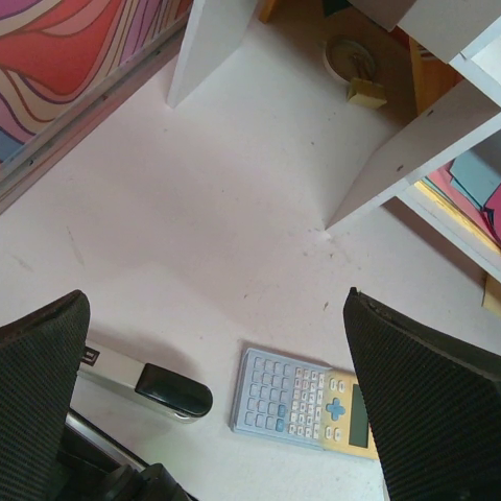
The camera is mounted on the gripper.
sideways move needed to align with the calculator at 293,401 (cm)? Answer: Right by 7.4 centimetres
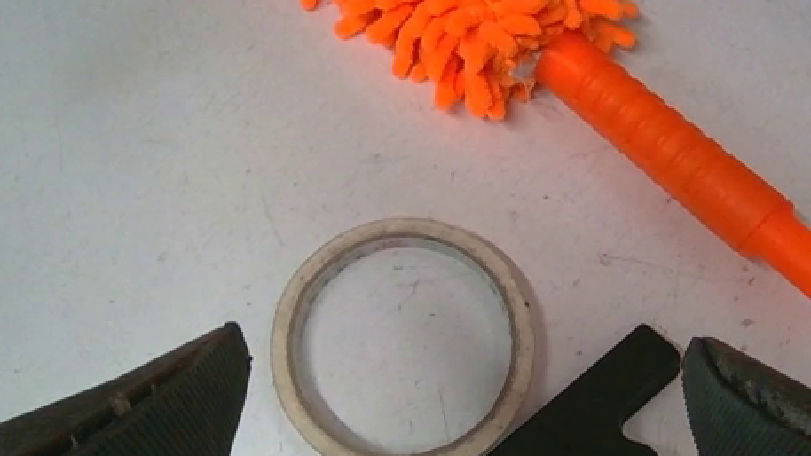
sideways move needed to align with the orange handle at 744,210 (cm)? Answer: Right by 9.2 centimetres
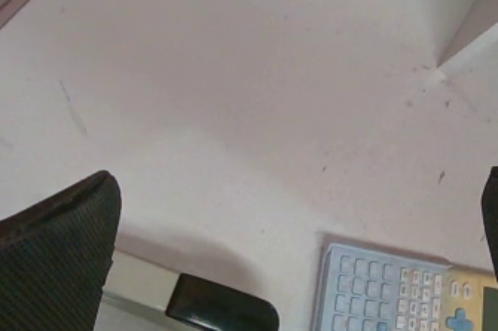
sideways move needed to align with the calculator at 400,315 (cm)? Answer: Right by 6.7 centimetres
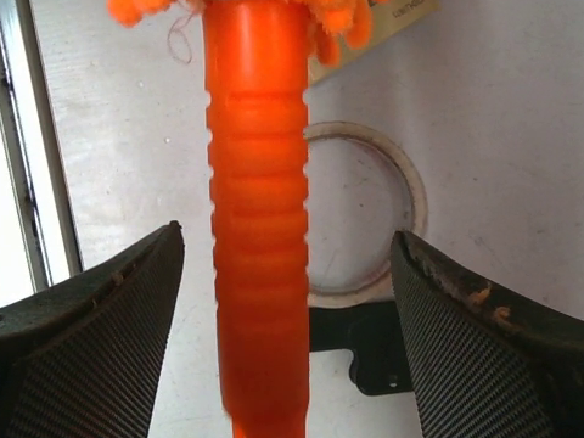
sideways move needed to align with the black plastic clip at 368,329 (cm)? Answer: Right by 4.0 centimetres
